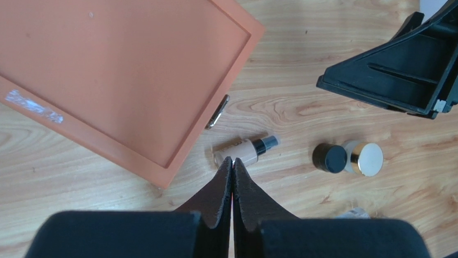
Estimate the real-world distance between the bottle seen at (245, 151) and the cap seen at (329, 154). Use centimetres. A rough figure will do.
about 15 centimeters

